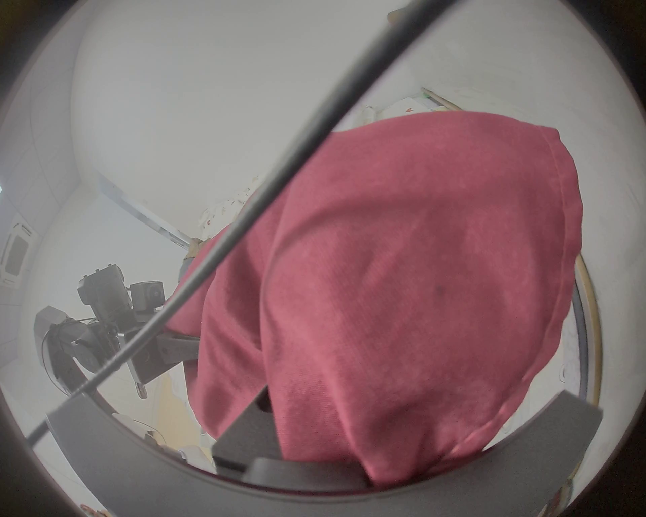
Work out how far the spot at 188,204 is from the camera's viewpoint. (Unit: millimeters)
About 1526 millimeters.

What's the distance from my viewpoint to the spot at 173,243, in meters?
Looks like 2.839 meters.

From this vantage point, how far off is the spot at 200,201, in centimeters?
It's roughly 146.8 centimeters from the lens.

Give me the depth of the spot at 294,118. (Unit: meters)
Its depth is about 0.784 meters.

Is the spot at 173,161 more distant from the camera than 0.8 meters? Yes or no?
Yes

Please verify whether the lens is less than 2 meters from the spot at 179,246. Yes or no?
No

